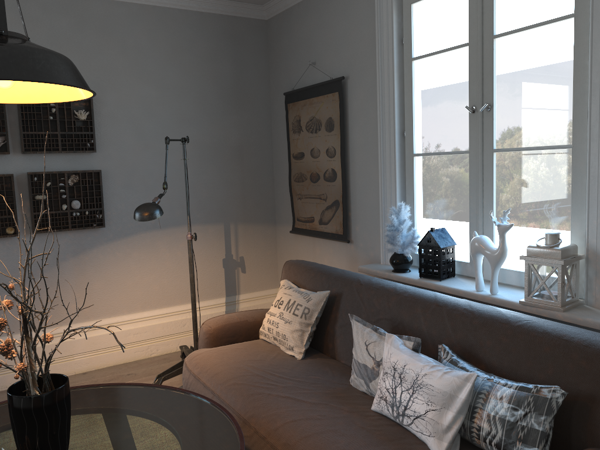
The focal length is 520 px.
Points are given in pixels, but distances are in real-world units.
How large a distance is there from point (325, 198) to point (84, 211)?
1.73 m

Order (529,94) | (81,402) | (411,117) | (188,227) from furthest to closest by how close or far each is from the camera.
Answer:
1. (188,227)
2. (411,117)
3. (529,94)
4. (81,402)

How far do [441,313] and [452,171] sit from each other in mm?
997

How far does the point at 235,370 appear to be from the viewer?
2541mm

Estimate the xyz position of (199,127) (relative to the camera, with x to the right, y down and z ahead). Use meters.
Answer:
(-0.80, -0.75, 4.12)

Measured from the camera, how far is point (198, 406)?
2.06 m

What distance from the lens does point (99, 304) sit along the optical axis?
12.5 ft

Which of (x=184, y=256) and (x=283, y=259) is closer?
(x=184, y=256)

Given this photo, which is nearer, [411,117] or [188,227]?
[411,117]

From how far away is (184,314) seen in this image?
4144 mm

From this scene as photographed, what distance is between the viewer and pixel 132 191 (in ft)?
12.7

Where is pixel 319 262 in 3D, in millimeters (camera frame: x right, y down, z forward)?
(152, 313, 4012)

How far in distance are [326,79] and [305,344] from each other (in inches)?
76.7

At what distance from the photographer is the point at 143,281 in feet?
13.0

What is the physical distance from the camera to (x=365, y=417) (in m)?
2.01

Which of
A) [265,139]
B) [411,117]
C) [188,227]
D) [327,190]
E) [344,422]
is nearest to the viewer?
[344,422]

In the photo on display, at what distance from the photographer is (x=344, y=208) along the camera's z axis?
3621 millimetres

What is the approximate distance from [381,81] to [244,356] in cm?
181

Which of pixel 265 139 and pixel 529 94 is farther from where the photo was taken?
pixel 265 139

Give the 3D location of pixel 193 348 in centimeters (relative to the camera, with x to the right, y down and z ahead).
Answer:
(-74, 89, 363)

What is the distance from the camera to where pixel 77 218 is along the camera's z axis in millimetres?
3683

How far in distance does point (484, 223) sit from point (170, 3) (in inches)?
111

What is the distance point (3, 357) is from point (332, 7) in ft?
10.7
